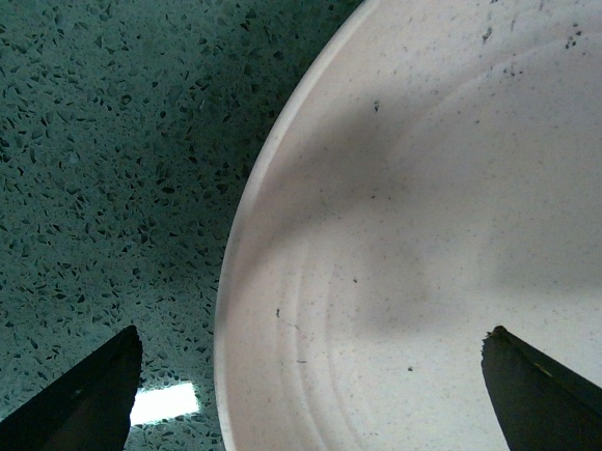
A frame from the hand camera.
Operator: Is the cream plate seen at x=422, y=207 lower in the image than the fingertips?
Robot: no
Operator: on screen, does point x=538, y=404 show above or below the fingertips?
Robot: below
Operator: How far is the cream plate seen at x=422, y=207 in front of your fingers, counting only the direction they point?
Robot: about 3.0 centimeters
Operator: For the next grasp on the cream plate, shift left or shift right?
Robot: right
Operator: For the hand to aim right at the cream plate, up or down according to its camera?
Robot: up
